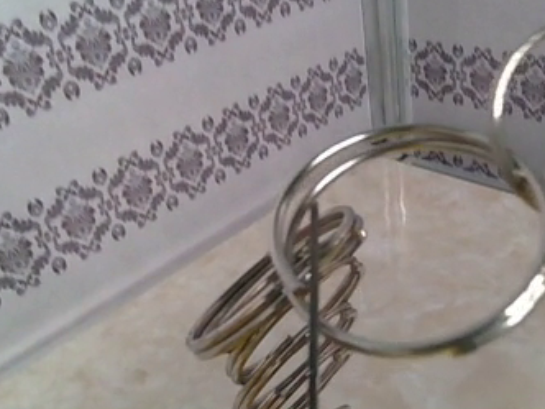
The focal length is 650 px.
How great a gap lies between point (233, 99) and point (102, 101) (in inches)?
5.58

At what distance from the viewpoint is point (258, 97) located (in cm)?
65.6

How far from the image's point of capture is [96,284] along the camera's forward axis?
1.899ft

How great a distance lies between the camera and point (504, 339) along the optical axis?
1.481 feet

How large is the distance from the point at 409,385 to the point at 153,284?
0.264 m

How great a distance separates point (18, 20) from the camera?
1.564 feet

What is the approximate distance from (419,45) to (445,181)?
0.174 m

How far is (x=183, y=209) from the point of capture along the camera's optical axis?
62.6 centimetres

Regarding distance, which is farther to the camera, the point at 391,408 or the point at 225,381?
the point at 225,381

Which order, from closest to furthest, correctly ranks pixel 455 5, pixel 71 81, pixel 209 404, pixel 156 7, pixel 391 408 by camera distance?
pixel 391 408 → pixel 209 404 → pixel 71 81 → pixel 156 7 → pixel 455 5

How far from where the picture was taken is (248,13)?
619mm

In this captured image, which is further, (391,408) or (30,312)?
(30,312)

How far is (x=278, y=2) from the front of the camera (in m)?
0.639

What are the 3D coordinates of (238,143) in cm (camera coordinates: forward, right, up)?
(65.4, -3.3, 6.1)

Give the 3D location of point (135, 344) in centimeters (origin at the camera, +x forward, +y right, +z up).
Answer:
(51.1, -10.7, -11.0)

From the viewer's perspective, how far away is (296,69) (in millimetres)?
682

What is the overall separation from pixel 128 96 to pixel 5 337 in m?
0.222

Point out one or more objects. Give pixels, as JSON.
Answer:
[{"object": "springy wire coil", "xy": [271, 327]}, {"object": "keyring", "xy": [421, 345]}]
